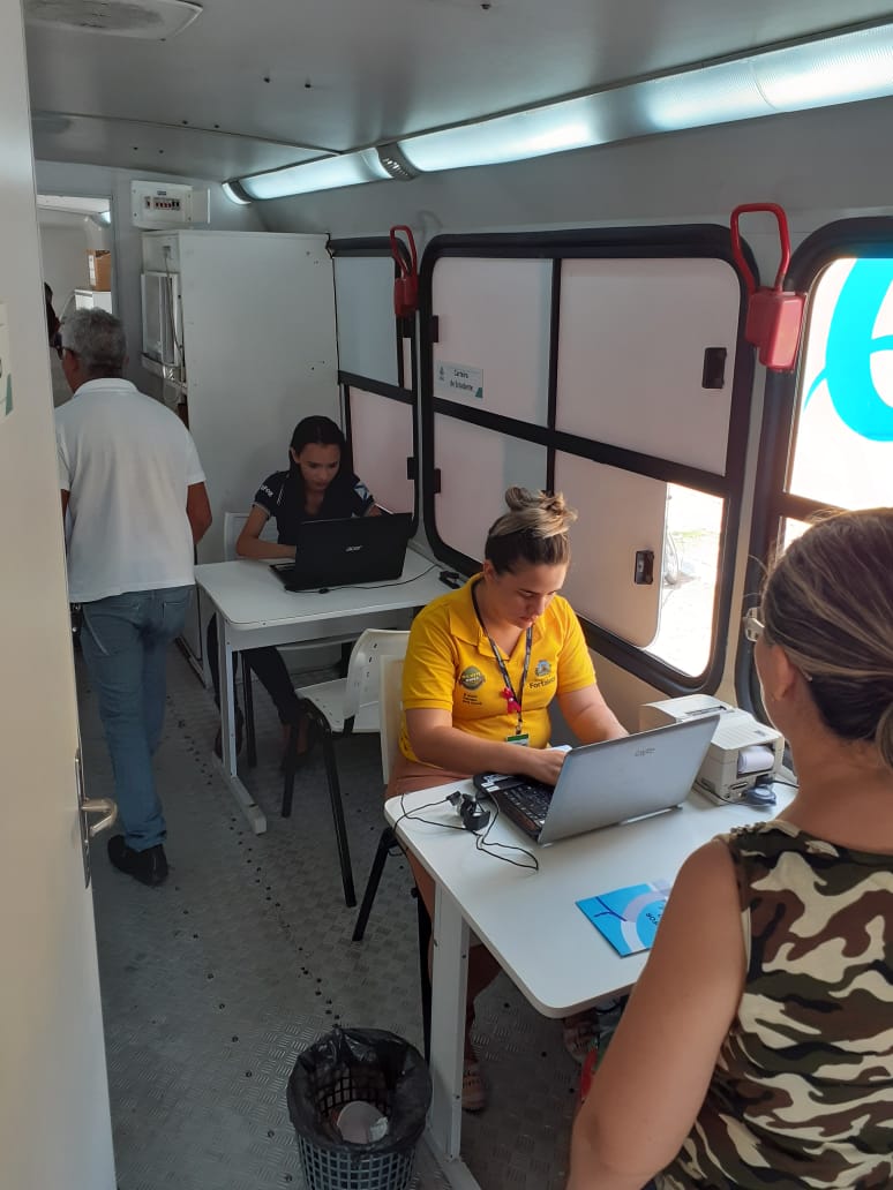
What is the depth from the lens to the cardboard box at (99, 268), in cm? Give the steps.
Edge pixels: (99, 249), (100, 291)
Actual span across the line of sight ≈ 27.5 cm
Span in pixels = √((100 - 99)² + (291 - 249)²) = 42 px
Focal length ≈ 940 px
Distance from the camera = focal length × actual span / span in pixels = 940 × 27.5 / 42 = 615.5 cm
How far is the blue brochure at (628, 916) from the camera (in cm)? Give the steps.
Edge pixels: (576, 904), (666, 904)
Actual span across the line of sight ≈ 17.9 cm
Span in pixels = 666 - 576 = 90 px
Distance from the camera = focal length × actual span / span in pixels = 940 × 17.9 / 90 = 187.0 cm
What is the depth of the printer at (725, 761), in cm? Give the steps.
Edge pixels: (652, 702), (772, 781)
Actual span across the line of sight ≈ 35.4 cm
Span in pixels = √((772 - 652)² + (781 - 702)²) = 144 px
Distance from the camera = focal length × actual span / span in pixels = 940 × 35.4 / 144 = 231.1 cm
